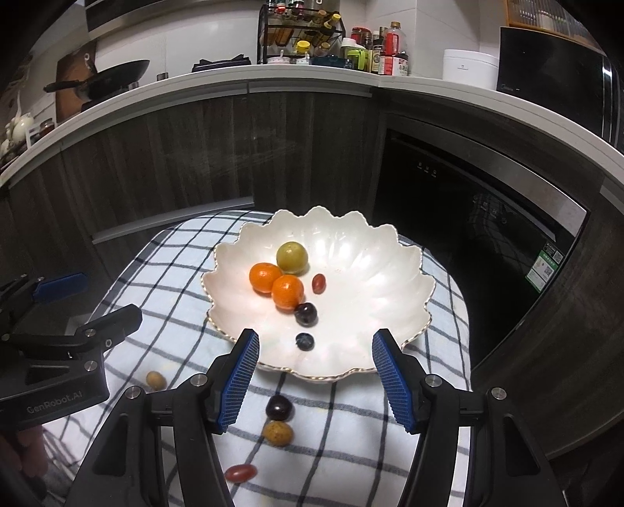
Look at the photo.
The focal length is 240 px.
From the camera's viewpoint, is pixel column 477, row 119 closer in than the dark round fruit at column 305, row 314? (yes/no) No
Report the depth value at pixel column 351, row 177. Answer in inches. ~29.2 in
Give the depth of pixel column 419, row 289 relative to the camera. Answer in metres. ~0.281 m
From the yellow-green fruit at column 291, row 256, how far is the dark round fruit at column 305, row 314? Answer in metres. ~0.093 m
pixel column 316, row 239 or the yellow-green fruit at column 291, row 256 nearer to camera The yellow-green fruit at column 291, row 256
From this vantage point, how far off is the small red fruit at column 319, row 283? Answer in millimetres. ~333 mm
